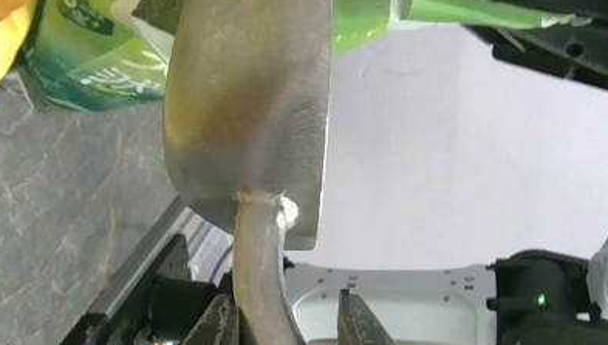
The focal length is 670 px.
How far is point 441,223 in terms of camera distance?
917mm

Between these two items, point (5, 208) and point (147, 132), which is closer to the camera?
point (5, 208)

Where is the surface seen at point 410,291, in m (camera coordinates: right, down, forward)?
(0.094, 0.105, 0.584)

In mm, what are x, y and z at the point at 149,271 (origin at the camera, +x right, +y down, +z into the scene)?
(-156, 101, 669)

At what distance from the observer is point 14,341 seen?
18.22 inches

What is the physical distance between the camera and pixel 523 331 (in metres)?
0.527

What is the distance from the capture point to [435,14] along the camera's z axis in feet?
0.972

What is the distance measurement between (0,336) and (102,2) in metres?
0.268

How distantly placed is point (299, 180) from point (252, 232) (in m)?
0.018

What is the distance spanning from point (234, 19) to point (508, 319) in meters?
0.453

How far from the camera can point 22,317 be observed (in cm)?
47.0

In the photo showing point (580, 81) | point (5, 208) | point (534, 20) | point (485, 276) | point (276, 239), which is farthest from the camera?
point (485, 276)

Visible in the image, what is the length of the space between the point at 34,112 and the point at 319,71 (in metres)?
0.383

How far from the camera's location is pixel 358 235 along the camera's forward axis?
0.953 metres

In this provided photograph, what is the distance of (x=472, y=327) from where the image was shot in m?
0.557

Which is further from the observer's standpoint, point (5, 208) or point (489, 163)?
point (489, 163)

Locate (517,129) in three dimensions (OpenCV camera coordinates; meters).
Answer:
(0.267, -0.053, 0.841)

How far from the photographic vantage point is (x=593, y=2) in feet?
1.105

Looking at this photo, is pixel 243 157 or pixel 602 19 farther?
pixel 602 19

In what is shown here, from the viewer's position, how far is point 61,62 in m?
0.321

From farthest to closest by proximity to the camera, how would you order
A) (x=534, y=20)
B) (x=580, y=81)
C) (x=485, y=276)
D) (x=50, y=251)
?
(x=485, y=276) → (x=50, y=251) → (x=580, y=81) → (x=534, y=20)

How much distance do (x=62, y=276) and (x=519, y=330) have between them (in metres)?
0.366

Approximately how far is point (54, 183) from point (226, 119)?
1.287 feet
